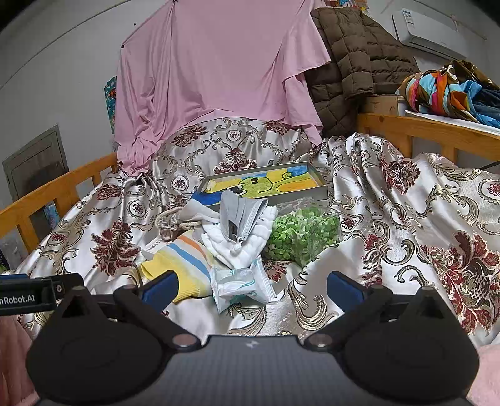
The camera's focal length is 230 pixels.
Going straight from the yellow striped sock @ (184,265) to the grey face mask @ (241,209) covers 0.13 metres.
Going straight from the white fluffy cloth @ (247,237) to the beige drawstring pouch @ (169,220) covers 0.14 metres.
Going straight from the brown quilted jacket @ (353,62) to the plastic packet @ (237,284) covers 0.87 metres.
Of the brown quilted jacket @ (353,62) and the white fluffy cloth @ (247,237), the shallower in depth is the white fluffy cloth.
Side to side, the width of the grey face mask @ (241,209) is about 0.07 metres.
